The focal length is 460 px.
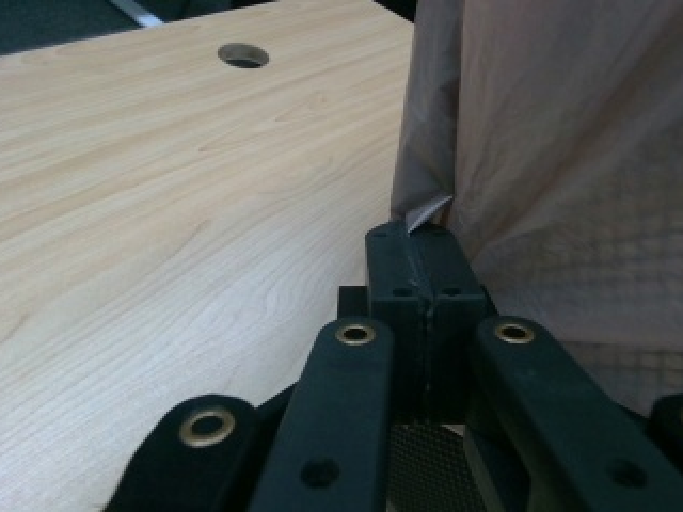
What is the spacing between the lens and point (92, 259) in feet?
0.911

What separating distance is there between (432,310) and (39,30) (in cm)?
197.7

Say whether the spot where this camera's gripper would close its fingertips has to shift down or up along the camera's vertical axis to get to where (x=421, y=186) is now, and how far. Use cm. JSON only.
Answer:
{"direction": "up", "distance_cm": 2.8}

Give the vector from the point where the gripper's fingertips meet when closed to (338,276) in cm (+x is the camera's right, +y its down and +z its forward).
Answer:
(-1.8, 0.6, 18.8)

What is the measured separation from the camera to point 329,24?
54.3 cm

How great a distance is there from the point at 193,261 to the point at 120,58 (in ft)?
0.795

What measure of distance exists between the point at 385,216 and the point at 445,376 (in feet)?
0.873

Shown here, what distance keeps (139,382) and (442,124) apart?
0.194 metres

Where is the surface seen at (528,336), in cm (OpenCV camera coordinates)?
(3.1, 1.3, 7.4)

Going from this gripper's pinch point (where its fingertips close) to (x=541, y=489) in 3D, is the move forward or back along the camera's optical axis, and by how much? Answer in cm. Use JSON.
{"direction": "back", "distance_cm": 5.8}

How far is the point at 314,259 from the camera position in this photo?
30.7 centimetres

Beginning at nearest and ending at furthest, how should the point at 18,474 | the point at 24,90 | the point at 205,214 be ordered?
the point at 18,474
the point at 205,214
the point at 24,90

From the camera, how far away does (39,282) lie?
26.2 cm

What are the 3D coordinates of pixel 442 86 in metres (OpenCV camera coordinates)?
(0.028, -0.047, 0.126)

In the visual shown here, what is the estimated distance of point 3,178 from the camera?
0.306 meters

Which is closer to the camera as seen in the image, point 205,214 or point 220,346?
point 220,346

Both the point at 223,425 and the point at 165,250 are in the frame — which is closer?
the point at 223,425

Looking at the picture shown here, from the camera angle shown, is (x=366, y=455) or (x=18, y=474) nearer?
(x=366, y=455)

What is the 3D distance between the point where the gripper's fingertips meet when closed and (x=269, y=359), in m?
0.160

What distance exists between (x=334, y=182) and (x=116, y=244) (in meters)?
0.158

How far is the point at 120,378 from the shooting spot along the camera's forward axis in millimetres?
235

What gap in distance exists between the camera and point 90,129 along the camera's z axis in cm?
35.2

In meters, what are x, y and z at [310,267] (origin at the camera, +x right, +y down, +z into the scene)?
(-0.019, 0.008, 0.302)

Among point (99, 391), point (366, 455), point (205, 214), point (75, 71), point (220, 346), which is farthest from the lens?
point (75, 71)

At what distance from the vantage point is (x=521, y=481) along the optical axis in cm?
6.9

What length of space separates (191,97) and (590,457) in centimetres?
41.3

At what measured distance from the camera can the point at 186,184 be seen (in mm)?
331
